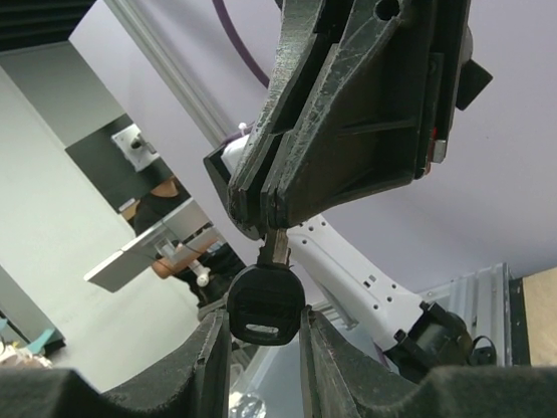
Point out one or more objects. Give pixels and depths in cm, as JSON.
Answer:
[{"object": "key", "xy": [266, 303], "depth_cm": 14.2}]

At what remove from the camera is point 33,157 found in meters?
2.50

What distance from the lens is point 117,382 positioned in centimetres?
223.3

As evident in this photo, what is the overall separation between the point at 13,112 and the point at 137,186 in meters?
1.85

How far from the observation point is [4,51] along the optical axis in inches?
110.57

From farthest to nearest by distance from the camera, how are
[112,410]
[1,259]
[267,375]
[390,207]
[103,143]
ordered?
[1,259] → [103,143] → [267,375] → [390,207] → [112,410]

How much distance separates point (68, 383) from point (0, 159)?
2774mm

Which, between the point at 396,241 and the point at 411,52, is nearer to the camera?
the point at 411,52

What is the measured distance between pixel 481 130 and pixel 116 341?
2225mm

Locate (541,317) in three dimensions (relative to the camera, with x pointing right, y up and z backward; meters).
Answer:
(0.364, -0.150, -0.600)

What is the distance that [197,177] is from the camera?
3.301ft

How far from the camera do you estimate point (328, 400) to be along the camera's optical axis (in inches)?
3.42

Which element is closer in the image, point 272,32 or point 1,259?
point 272,32

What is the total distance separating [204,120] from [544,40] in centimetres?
53.3

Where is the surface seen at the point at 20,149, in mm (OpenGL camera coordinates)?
(-1478, 341, -2463)

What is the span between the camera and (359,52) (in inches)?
5.68

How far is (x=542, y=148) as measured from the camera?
2.049 feet

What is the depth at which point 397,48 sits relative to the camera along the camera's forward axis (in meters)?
0.17
